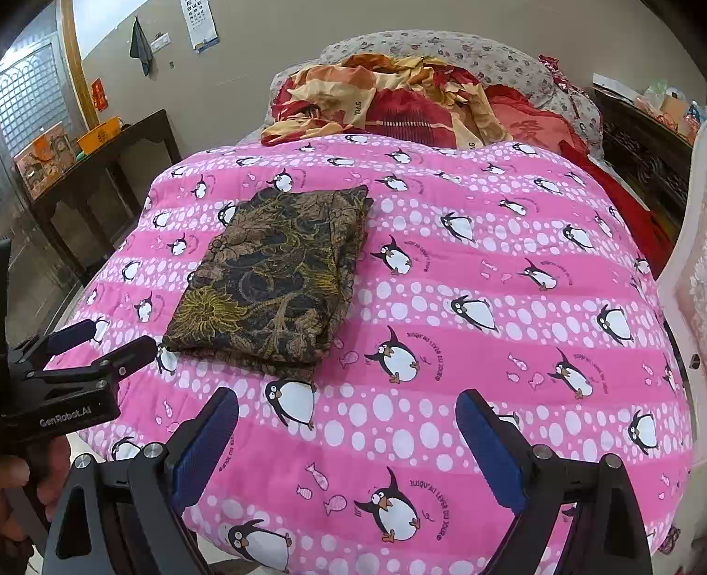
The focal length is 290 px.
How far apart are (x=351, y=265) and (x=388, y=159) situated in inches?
11.41

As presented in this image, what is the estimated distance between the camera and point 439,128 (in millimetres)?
720

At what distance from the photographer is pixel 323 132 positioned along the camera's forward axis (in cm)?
58.4

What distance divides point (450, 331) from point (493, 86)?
3.071 ft

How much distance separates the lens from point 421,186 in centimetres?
41.2

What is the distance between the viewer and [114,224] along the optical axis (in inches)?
70.65

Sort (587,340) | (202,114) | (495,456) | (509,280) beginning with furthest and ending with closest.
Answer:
(202,114) > (509,280) > (587,340) > (495,456)

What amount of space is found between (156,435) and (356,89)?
0.922 m

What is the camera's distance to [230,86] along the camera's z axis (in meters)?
1.186

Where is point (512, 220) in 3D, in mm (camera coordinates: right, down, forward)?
(229, -101, 361)

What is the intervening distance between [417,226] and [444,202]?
0.223ft

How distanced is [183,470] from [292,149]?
59.7 centimetres

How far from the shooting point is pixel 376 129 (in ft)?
2.505

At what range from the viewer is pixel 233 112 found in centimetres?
131.6

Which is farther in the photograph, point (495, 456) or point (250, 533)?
point (250, 533)

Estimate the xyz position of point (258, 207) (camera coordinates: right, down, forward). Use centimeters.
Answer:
(-15.0, -13.1, 42.9)

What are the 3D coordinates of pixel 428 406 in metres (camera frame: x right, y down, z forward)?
(0.065, 0.102, 0.226)

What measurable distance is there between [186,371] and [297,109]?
2.386ft

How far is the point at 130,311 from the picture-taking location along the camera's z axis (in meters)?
0.355

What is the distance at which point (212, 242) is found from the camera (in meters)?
0.384

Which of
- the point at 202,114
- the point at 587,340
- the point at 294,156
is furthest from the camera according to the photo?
the point at 202,114

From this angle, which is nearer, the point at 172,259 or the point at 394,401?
the point at 394,401

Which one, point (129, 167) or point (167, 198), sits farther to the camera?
point (129, 167)
